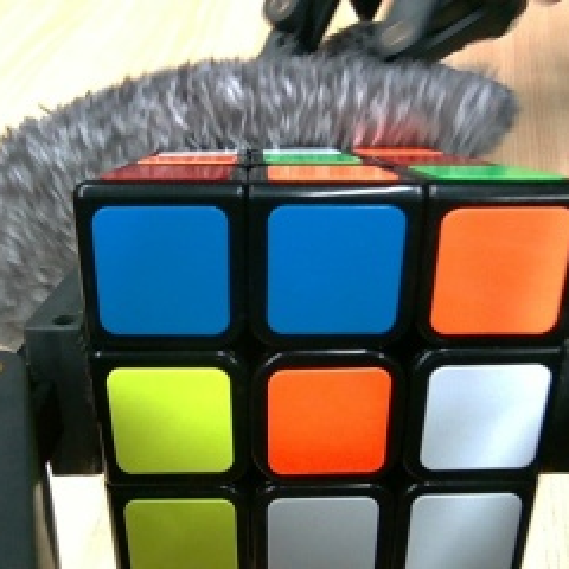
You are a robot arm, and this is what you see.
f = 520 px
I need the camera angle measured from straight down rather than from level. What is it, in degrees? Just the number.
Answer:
35
